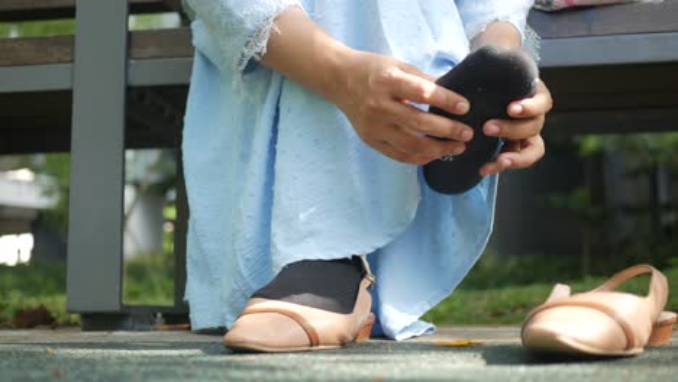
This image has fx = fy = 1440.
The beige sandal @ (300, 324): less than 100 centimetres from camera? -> nope
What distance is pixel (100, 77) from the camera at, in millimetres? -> 2369
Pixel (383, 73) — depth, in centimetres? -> 176.7
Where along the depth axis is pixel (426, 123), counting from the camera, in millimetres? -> 1770
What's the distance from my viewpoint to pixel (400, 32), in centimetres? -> 200.5
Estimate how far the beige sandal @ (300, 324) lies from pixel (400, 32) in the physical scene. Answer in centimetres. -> 47.4
